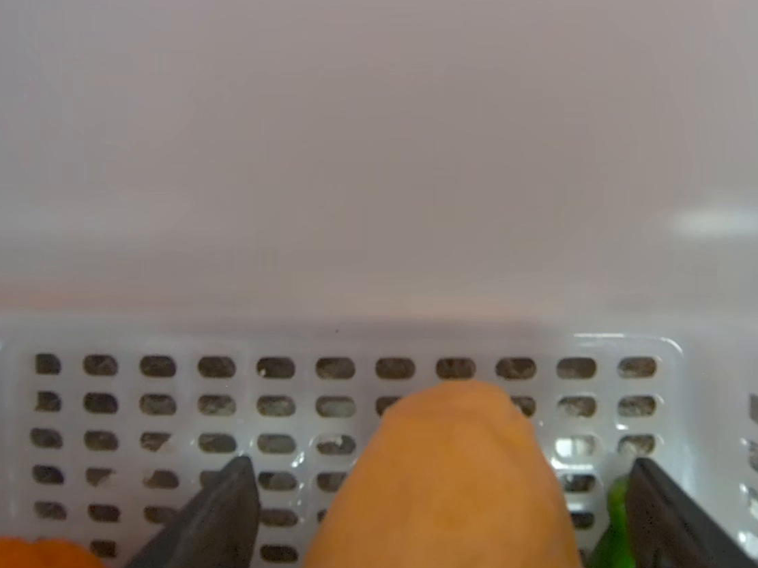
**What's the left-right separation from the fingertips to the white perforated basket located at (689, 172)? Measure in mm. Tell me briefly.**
About 68 mm to the right, I think.

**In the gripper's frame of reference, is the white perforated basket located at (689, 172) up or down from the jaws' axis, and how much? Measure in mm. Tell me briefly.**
Shift 44 mm up.

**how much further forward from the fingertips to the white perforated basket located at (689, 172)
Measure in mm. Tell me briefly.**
The white perforated basket located at (689, 172): 52 mm.

